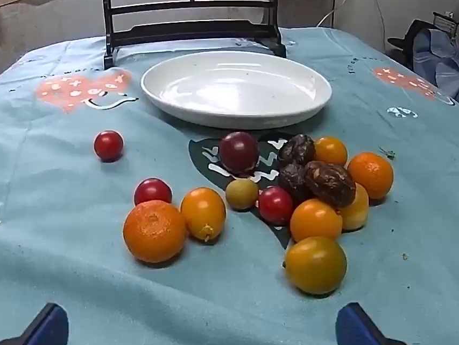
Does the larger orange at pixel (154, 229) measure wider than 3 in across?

no

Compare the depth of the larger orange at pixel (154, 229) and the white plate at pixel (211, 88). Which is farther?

The white plate is the farther one.

